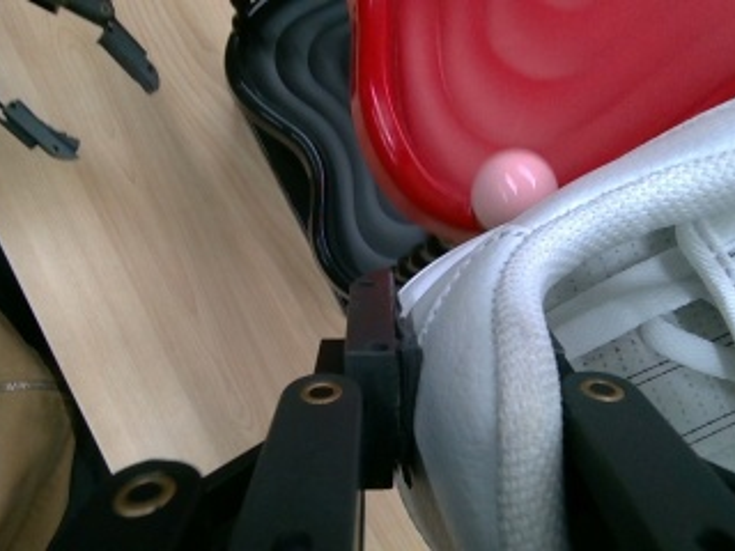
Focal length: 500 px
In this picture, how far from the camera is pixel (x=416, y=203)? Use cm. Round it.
Roughly 20 centimetres.

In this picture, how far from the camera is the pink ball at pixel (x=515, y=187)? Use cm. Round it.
Roughly 17 centimetres.

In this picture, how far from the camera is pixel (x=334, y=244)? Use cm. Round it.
Roughly 41 centimetres.

